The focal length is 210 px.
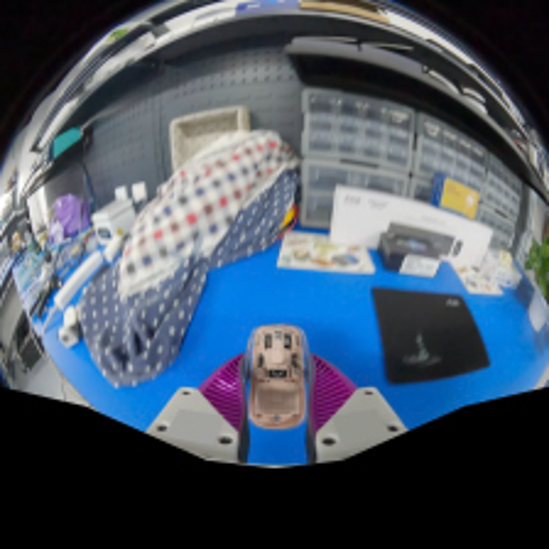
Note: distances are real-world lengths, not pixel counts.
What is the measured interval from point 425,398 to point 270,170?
592 mm

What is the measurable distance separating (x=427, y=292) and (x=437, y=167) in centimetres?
34.1

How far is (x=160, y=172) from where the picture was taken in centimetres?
71.8

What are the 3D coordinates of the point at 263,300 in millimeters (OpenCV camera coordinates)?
(-20, 46, 371)

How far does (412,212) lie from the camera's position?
426mm

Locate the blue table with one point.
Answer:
[221,359]

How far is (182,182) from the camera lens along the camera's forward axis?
1.480 ft

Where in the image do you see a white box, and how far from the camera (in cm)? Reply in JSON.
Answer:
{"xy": [361, 219], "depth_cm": 47.1}

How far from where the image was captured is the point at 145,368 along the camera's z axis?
0.758 ft

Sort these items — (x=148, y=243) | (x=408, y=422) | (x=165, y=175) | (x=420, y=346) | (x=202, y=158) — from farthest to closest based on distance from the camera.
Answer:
(x=165, y=175), (x=202, y=158), (x=148, y=243), (x=420, y=346), (x=408, y=422)

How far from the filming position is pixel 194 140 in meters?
0.61

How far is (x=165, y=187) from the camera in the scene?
0.44 m

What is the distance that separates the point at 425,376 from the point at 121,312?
525 mm

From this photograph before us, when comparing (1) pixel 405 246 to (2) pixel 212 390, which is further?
(1) pixel 405 246

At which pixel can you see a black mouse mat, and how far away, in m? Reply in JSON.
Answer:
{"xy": [442, 336], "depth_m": 0.278}

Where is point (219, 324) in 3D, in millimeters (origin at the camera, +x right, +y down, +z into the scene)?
(-88, 81, 326)

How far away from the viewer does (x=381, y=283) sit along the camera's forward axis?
40.3cm

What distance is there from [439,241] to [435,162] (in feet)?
0.71

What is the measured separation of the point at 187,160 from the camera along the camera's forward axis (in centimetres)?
64.8

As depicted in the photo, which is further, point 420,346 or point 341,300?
point 341,300
